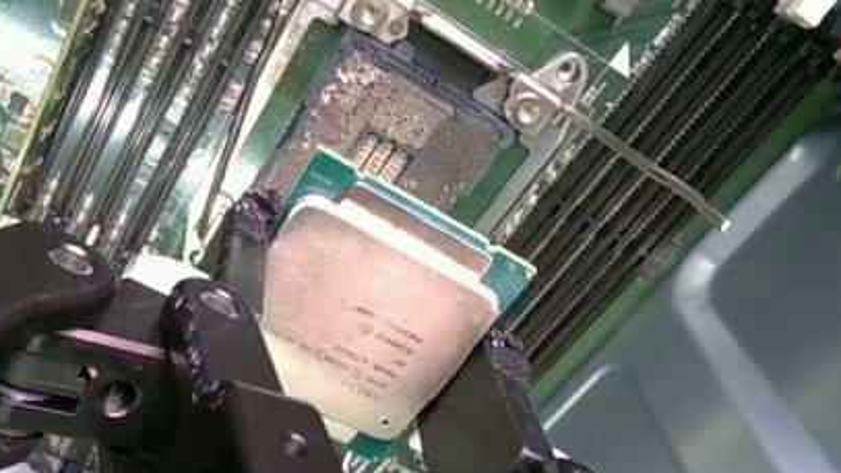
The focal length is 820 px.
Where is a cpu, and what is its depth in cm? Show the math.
Position in the image: (383, 327)
Endpoints: (270, 246), (463, 362)
Size in the image = sqrt((463 - 270)^2 + (362 - 246)^2) = 225 px
Physical size: about 4.2 cm
Distance from the camera = focal length * physical size / size in the image = 820 * 4.2 / 225 = 15.3 cm
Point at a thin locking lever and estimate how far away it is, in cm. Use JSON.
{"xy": [649, 172], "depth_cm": 21.5}
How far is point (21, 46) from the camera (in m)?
0.20
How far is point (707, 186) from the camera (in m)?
0.22
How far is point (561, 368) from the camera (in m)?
0.25
